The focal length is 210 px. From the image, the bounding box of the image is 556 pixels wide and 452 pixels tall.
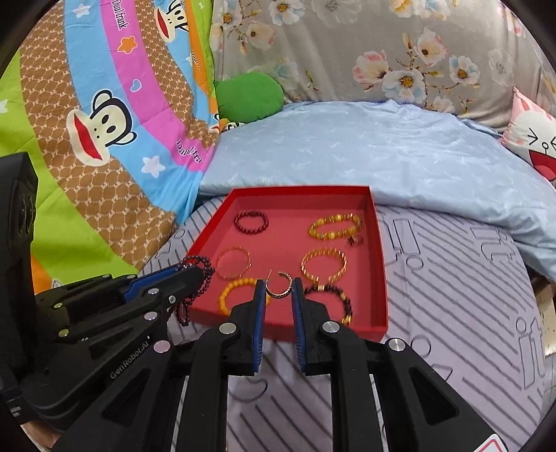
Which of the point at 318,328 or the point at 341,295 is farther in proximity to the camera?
the point at 341,295

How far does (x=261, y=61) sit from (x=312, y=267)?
107.8 centimetres

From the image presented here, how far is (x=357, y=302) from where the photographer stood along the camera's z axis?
0.738 ft

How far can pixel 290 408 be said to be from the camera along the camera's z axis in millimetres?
153

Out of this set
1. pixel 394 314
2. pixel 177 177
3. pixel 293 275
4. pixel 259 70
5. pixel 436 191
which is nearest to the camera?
pixel 394 314

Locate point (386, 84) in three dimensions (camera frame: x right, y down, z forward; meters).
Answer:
(0.504, -0.700, 0.732)

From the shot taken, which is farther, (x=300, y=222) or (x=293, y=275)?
(x=300, y=222)

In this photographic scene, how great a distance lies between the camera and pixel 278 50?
759mm

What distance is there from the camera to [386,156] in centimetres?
42.0

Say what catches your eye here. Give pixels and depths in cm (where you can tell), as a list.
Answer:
- grey striped bedsheet (452, 296): 19.5 cm
- colourful monkey-print blanket (87, 122)
- small gold hoop earring (280, 289)

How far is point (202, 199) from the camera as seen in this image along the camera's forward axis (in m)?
0.496

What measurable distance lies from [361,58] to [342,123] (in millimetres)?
445

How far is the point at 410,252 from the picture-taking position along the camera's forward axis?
26.0 cm

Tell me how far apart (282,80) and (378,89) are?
477 mm

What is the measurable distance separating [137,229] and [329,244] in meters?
0.383

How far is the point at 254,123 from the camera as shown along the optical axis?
33.03 inches

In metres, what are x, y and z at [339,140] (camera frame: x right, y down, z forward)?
(0.159, -0.246, 0.518)

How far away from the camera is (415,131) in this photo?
1.828ft
